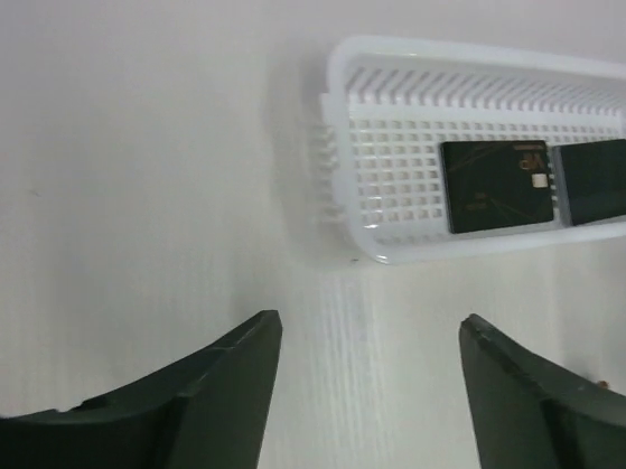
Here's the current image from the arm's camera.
The horizontal offset in the image from the tool tip to the white basket at pixel 404,95 is 0.02 meters to the right.
The image puts the white basket at pixel 404,95 at a depth of 0.25 meters.
The left/right displacement of the thin black credit card at pixel 498,184 relative to the tool tip is 0.08 meters to the right.
